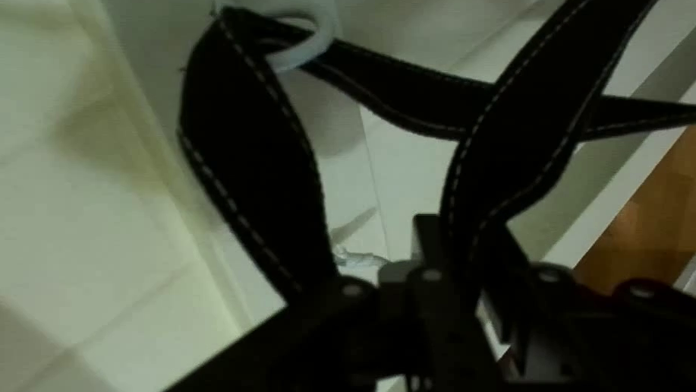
Q: Where along the depth axis is the pale wall hook near [304, 47], counting from the camera?
A: around 0.172 m
Q: Where along the depth axis is the surface at [157, 149], counting from the camera?
A: around 0.203 m
Q: Where along the depth axis is the strap near [518, 109], counting from the camera?
A: around 0.150 m
Q: Where along the depth axis is the surface at [651, 213], counting from the camera?
A: around 1.562 m
Q: Where along the depth axis is the surface at [186, 268], counting from the camera?
A: around 0.248 m
Q: Where along the depth axis is the surface at [64, 285], counting from the camera?
A: around 0.212 m
Q: Is the surface at [445, 22] nearer the camera than the surface at [8, 17], or is it the reverse?
A: the surface at [8, 17]
